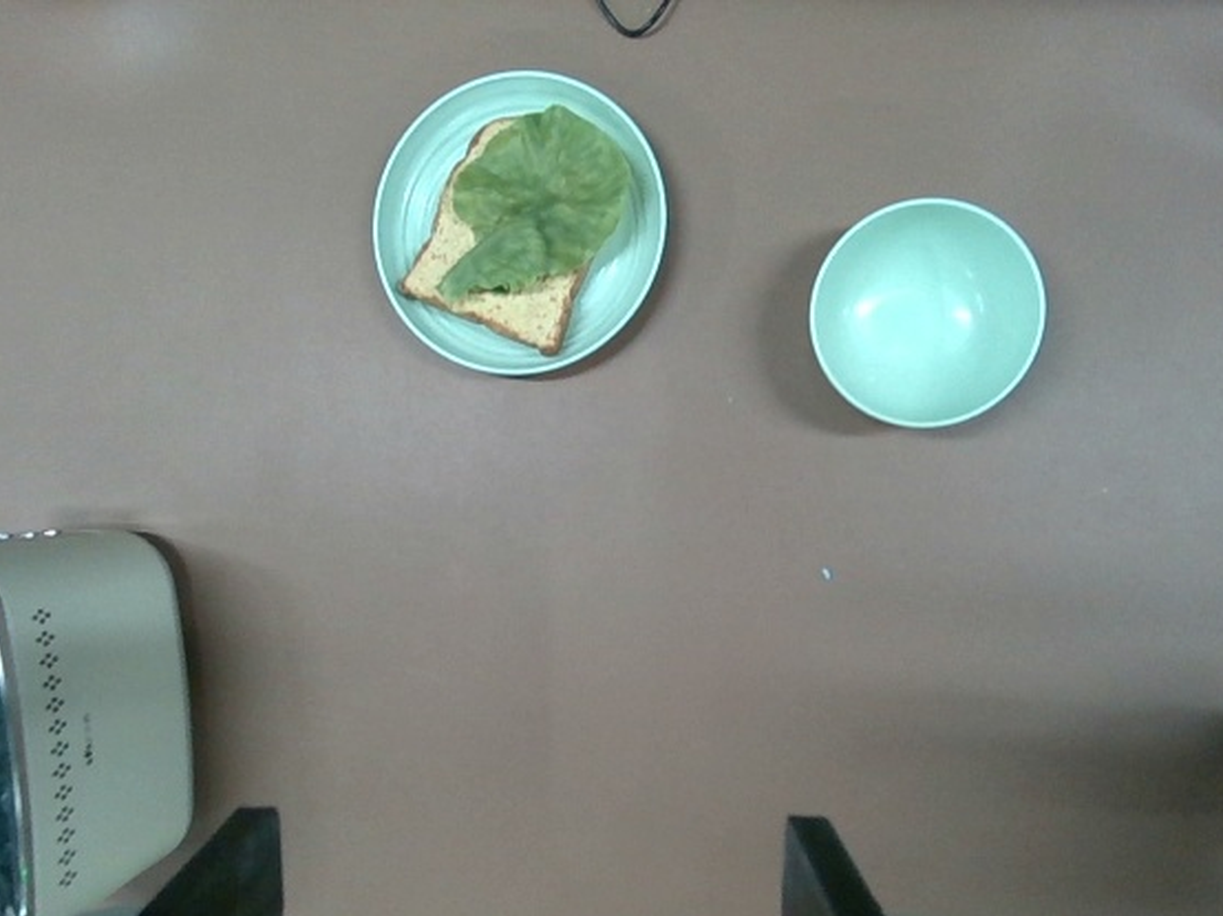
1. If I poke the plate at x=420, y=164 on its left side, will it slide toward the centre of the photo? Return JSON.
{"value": "yes"}
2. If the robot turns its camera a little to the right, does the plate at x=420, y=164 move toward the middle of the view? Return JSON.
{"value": "no"}
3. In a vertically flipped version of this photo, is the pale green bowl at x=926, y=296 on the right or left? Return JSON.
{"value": "right"}
